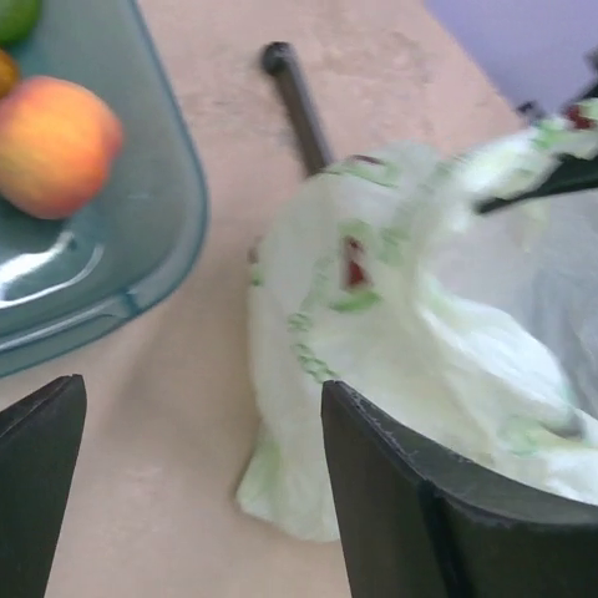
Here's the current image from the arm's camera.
- In photo terms, if a rope tied to the peach is pulled rightwards, does the peach move away from the centre or toward the centre?
- toward the centre
- Between the peach and the image centre, which has the smaller pixel x-coordinate, the object or the centre?
- the object
